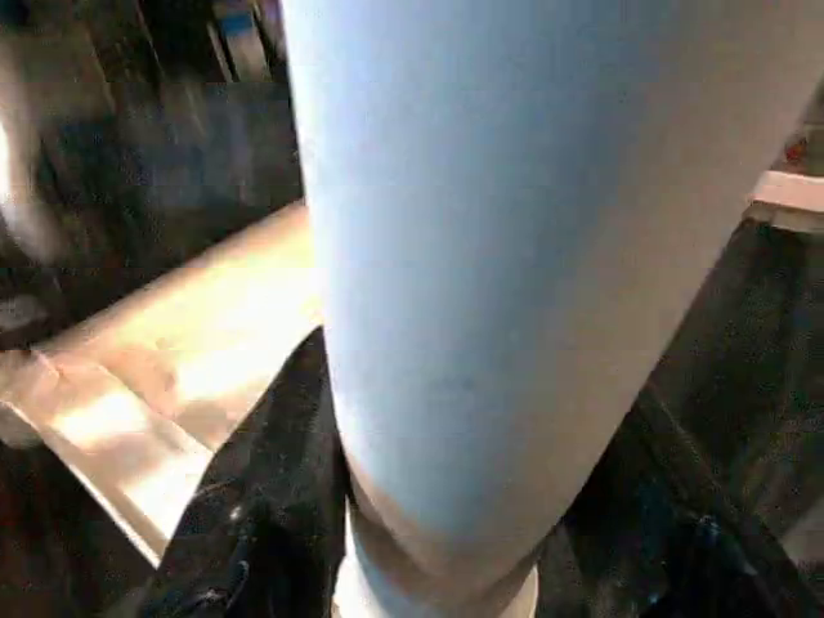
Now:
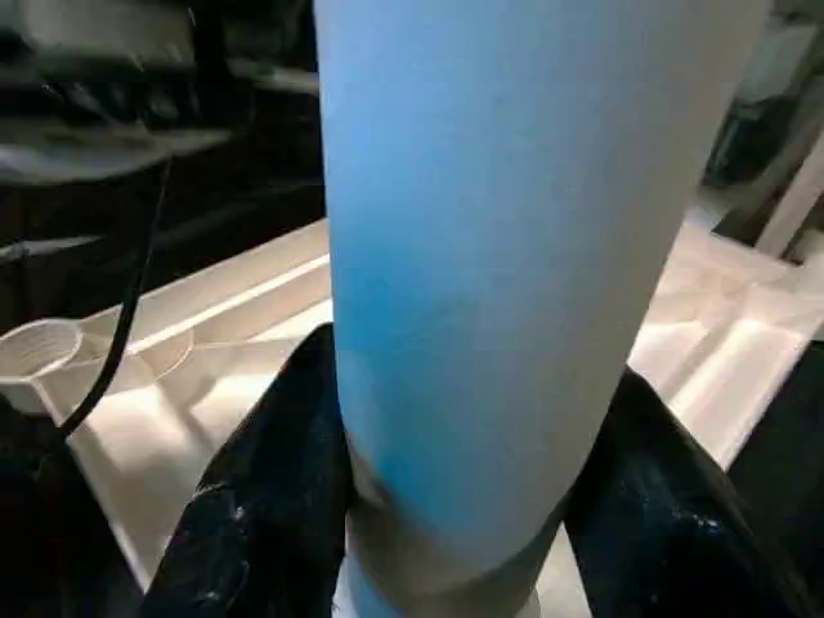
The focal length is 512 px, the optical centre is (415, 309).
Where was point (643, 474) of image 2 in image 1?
on the gripper
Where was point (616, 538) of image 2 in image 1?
on the gripper
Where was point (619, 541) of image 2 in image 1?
on the gripper
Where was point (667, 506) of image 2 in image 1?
on the gripper
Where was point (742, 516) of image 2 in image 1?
on the gripper
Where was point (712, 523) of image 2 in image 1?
on the gripper
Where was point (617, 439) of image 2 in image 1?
on the gripper
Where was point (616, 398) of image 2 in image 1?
on the gripper
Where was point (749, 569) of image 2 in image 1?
on the gripper
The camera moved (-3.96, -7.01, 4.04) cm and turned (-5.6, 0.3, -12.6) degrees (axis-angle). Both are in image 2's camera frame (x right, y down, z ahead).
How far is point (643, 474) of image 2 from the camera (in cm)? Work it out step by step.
In image 1: it moves with the camera, so can't triangulate
Depth ≈ 6.8 cm
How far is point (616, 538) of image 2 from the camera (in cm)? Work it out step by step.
In image 1: it moves with the camera, so can't triangulate
Depth ≈ 7.2 cm
